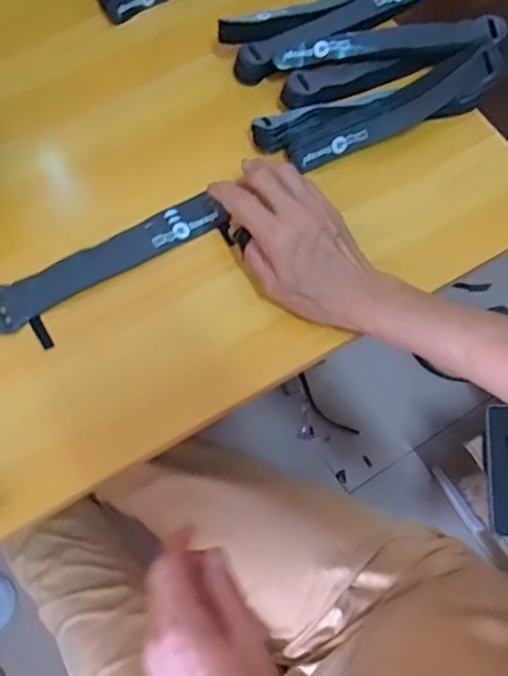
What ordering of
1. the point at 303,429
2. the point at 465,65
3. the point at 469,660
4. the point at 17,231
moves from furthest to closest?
the point at 303,429, the point at 17,231, the point at 465,65, the point at 469,660

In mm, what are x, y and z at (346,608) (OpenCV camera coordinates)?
(72, 211, 434)

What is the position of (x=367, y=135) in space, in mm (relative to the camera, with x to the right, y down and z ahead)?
(94, -167, 479)

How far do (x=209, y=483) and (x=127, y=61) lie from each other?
51.6 cm

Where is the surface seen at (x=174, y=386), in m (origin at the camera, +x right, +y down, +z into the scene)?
(-0.061, 0.038, 0.436)

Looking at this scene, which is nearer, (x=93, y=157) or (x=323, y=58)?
(x=323, y=58)

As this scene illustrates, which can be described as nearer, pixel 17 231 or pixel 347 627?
pixel 347 627

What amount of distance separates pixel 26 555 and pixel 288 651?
0.26 meters

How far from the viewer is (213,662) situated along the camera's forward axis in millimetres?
310

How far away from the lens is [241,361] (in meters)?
0.44

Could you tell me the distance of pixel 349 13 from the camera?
0.52 metres

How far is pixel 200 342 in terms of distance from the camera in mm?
444

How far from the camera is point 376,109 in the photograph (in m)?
0.48

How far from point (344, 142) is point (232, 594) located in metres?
0.35

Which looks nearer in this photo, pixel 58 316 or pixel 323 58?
pixel 58 316

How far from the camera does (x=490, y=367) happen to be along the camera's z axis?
0.36 m

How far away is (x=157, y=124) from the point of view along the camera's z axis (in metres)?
0.74

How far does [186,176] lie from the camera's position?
762 mm

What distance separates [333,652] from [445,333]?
243mm

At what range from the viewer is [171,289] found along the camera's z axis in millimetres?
448

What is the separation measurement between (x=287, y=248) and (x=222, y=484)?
23.0 cm

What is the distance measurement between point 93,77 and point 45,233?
201 millimetres

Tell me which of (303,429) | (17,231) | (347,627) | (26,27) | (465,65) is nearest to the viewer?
(347,627)
